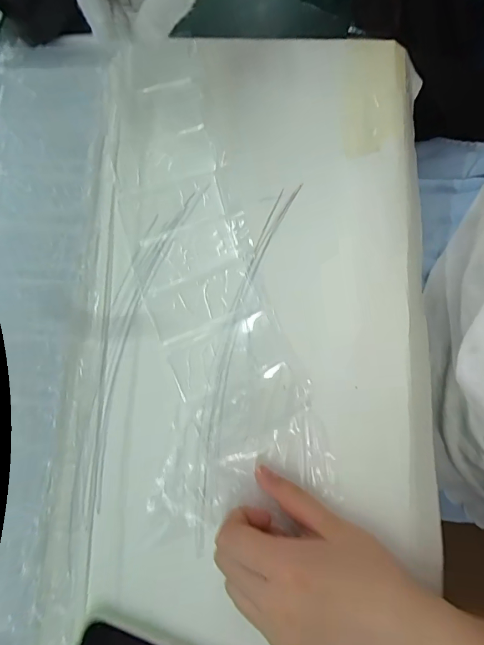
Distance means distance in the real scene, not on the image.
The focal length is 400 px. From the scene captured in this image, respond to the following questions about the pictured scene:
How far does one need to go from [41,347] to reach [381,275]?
0.847 ft

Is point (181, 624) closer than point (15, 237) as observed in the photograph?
Yes

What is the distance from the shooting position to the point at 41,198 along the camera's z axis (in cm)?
30.6

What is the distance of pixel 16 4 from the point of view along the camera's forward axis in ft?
1.06

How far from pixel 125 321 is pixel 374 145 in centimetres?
23.8

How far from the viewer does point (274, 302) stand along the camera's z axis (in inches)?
11.89

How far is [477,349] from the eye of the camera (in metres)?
0.23

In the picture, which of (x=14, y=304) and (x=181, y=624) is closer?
(x=181, y=624)

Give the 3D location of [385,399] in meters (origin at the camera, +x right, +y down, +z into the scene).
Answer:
(0.101, 0.054, 0.283)

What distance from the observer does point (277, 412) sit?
28.4 centimetres

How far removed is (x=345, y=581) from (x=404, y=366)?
0.469ft

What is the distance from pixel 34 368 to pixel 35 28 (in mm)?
284

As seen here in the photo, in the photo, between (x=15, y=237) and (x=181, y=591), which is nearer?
(x=181, y=591)

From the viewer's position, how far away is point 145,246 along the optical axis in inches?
12.52

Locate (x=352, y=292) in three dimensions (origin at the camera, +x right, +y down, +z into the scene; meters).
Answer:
(0.085, -0.023, 0.310)

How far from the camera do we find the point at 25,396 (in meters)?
0.28

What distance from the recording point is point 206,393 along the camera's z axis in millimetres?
291

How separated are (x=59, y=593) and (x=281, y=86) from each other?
1.339 feet

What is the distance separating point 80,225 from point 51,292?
55 mm

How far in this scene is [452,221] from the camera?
350 mm

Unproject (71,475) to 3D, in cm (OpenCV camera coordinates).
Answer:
(-11.8, 10.6, 27.9)
